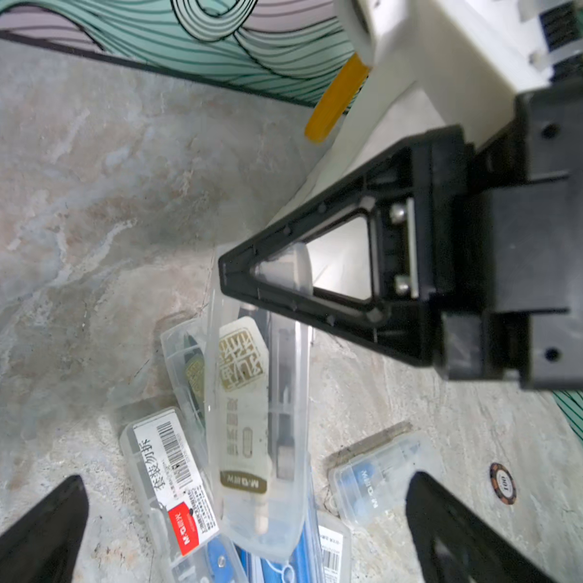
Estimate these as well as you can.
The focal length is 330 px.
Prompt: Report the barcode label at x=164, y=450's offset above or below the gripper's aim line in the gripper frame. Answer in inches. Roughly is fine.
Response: down 4

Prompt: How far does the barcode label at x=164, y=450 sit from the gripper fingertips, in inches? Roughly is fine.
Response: 6

